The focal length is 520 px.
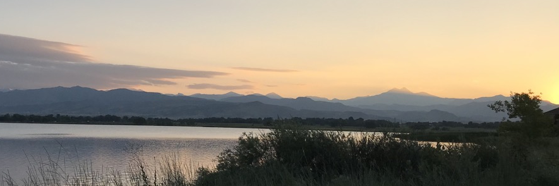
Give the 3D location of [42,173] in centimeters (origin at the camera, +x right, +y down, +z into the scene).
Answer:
(-436, 147, 951)

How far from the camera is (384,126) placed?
14.2m

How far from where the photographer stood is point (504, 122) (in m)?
36.6

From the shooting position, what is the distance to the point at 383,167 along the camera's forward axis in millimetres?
12523

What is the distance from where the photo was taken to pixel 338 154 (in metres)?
12.8

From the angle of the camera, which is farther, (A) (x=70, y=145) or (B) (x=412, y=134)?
(A) (x=70, y=145)

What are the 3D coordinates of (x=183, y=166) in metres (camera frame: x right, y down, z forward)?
(-2.38, 1.82, 12.86)

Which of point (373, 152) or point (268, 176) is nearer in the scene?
point (268, 176)

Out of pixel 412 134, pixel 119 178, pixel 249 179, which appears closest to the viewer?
pixel 119 178

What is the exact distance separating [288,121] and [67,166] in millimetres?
13559

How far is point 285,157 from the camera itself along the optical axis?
12741mm

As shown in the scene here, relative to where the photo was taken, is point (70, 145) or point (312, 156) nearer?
point (312, 156)

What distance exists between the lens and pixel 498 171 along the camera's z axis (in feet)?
34.5

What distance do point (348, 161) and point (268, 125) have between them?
10.1ft

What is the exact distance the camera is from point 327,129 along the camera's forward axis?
15.0m

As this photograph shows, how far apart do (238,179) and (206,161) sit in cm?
1615

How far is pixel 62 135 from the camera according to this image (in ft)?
229

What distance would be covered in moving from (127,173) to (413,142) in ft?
24.0

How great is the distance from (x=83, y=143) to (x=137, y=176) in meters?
40.2

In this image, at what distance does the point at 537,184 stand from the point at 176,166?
7462 mm

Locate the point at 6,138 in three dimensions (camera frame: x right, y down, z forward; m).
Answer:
(-28.59, 4.79, 54.14)

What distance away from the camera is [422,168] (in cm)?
1075

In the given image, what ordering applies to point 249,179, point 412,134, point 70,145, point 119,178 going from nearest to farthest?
point 119,178, point 249,179, point 412,134, point 70,145
